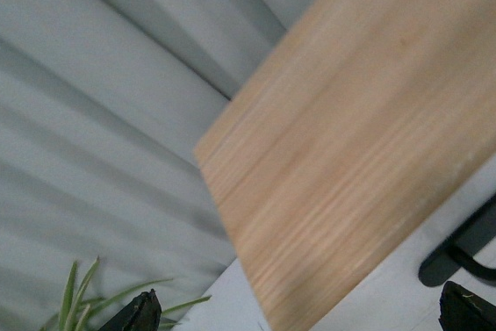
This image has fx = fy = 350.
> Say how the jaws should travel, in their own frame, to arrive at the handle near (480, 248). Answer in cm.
right 10.7, down 3.7, forward 6.9
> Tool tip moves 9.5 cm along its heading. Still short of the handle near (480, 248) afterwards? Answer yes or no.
no
